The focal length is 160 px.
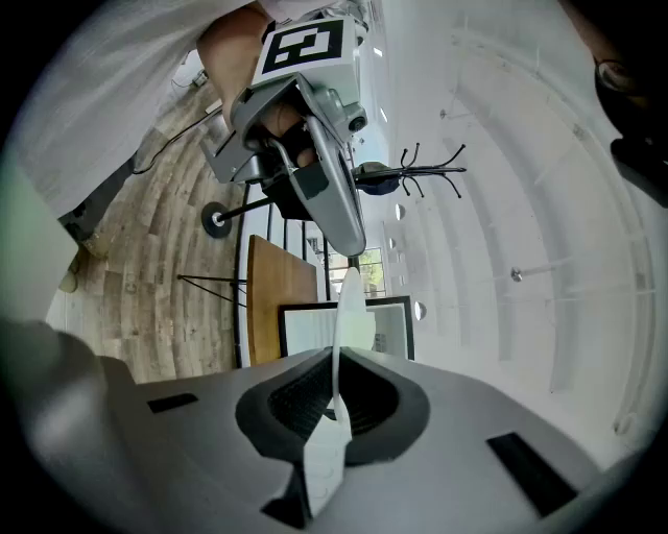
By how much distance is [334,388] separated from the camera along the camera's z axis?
3.65 inches

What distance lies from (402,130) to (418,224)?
2641 millimetres

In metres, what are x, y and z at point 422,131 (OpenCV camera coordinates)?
(2.212, -3.417, 3.033)

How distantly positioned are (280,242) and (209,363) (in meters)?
1.381

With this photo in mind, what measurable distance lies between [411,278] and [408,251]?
71.5 centimetres

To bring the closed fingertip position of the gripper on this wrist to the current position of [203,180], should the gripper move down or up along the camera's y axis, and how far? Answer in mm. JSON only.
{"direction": "up", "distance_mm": 865}

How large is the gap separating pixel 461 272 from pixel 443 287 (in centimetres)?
60.2

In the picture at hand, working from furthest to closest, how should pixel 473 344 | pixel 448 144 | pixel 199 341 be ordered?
pixel 473 344
pixel 448 144
pixel 199 341

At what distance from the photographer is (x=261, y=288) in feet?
2.080

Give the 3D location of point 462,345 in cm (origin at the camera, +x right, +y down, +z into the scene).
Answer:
(350.4, 222.7, 338.7)

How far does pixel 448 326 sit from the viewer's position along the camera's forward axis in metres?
3.524

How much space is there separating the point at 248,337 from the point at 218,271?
1.099m

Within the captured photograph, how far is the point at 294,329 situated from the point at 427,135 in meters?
4.938

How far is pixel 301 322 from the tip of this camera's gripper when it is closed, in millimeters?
654

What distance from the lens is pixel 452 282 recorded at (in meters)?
3.441

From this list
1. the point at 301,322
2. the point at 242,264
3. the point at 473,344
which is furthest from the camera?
the point at 473,344

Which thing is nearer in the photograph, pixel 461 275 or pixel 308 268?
pixel 308 268

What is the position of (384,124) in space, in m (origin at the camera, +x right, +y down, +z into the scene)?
(1.413, -4.072, 3.575)

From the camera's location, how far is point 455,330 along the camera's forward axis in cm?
346.1

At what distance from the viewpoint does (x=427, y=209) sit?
3716 mm

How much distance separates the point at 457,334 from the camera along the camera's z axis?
11.293 ft

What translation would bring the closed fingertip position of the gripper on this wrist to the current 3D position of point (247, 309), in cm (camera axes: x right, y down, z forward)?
(-34.3, 12.3, 46.4)

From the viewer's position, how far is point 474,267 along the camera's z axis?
317.2cm

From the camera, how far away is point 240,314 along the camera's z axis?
1.436 metres

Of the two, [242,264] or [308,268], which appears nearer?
[308,268]

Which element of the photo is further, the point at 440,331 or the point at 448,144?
the point at 440,331

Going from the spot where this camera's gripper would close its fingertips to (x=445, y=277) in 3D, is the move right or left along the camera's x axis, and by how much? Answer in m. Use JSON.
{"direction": "right", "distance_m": 2.767}
